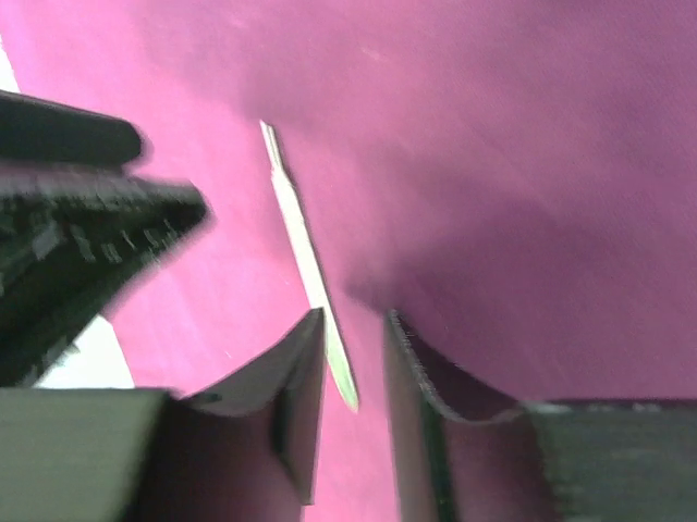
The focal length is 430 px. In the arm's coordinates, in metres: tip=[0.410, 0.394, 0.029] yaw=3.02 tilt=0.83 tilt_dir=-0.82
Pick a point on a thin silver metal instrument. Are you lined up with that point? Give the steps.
Thin silver metal instrument: at (310, 272)
Spot straight below the gripper: (367, 311)
Error right in the picture ≈ -0.028 m
Error up in the picture ≈ 0.008 m
Picture right, in the arm's axes = (cos(yaw), sin(yaw)) = (cos(3.02), sin(3.02)) = (-0.993, 0.121)
Picture up, in the arm's axes = (-sin(yaw), cos(yaw)) = (-0.121, -0.993)
Move = error right × picture right + error up × picture up = -0.028 × (-0.993, 0.121) + 0.008 × (-0.121, -0.993) = (0.027, -0.011) m
Target = tip + move = (0.410, 0.394) + (0.027, -0.011) = (0.437, 0.383) m
Length of the move = √(0.027² + (-0.011)²) = 0.029 m
Lined up (within 0.02 m)? 0.029 ≥ 0.02, so no
